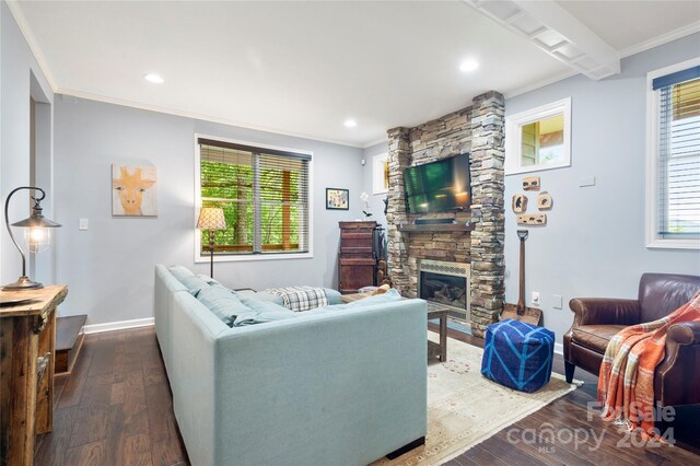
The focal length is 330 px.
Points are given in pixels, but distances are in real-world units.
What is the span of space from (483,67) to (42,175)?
452 cm

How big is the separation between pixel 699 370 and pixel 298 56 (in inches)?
137

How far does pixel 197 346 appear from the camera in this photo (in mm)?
1322

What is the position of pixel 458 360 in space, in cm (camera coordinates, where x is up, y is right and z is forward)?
(-116, 99, 299)

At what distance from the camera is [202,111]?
13.8 ft

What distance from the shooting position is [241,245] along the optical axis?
15.7 ft

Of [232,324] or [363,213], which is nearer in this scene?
[232,324]

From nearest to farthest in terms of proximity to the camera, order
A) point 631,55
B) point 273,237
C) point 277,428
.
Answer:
point 277,428
point 631,55
point 273,237

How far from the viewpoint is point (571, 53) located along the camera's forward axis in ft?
8.41

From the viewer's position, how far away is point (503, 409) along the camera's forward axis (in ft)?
7.05

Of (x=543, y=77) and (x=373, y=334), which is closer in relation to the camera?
(x=373, y=334)

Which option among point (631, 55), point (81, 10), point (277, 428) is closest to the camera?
point (277, 428)

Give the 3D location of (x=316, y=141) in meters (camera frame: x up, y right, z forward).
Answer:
(1.49, -0.54, 5.38)

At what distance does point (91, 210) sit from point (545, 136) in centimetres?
515

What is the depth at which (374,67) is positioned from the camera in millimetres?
3074

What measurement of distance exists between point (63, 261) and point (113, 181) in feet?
3.34

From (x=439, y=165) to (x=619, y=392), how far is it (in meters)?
2.97

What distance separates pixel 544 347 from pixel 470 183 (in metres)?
2.06

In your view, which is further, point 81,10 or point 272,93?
point 272,93

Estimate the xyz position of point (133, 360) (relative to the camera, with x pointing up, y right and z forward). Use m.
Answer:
(-1.15, -1.95, 2.97)

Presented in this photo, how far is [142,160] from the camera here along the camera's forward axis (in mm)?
3986

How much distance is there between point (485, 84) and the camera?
11.3 feet

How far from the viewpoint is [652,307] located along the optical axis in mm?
2477
